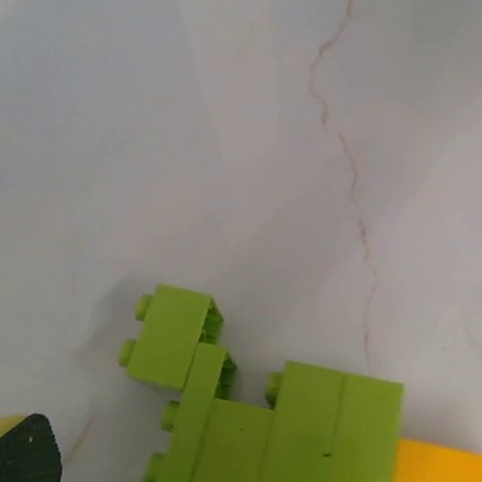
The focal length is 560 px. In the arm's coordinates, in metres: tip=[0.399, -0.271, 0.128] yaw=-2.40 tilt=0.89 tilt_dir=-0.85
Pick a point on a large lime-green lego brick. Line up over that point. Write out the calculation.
Large lime-green lego brick: pixel (226, 469)
Going straight down, the gripper lands at: (320, 466)
Offset right in the picture ≈ -0.028 m
Offset up in the picture ≈ -0.001 m
Picture right, in the arm's axes = (cos(yaw), sin(yaw)) = (cos(-2.40), sin(-2.40)) = (-0.737, -0.675)
Picture up, in the arm's axes = (-sin(yaw), cos(yaw)) = (0.675, -0.737)
Move = offset right * picture right + offset up * picture up = -0.028 * (-0.737, -0.675) + (-0.001) * (0.675, -0.737) = (0.020, 0.020) m
Goal = tip + move = (0.399, -0.271) + (0.020, 0.020) = (0.419, -0.251) m
Length of the move = sqrt(0.020^2 + 0.020^2) = 0.028 m
Lined up to begin with (within 0.02 m)? 0.028 >= 0.02, so no
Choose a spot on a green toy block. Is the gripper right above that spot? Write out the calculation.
Green toy block: pixel (180, 317)
Going straight down, the gripper lands at: (320, 466)
Offset right in the picture ≈ -0.047 m
Offset up in the picture ≈ 0.045 m
Picture right, in the arm's axes = (cos(yaw), sin(yaw)) = (cos(-2.40), sin(-2.40)) = (-0.737, -0.675)
Picture up, in the arm's axes = (-sin(yaw), cos(yaw)) = (0.675, -0.737)
Move = offset right * picture right + offset up * picture up = -0.047 * (-0.737, -0.675) + 0.045 * (0.675, -0.737) = (0.065, -0.001) m
Goal = tip + move = (0.399, -0.271) + (0.065, -0.001) = (0.464, -0.272) m
Length of the move = sqrt(0.065^2 + (-0.001)^2) = 0.065 m
Lined up (within 0.02 m)? 0.065 >= 0.02, so no
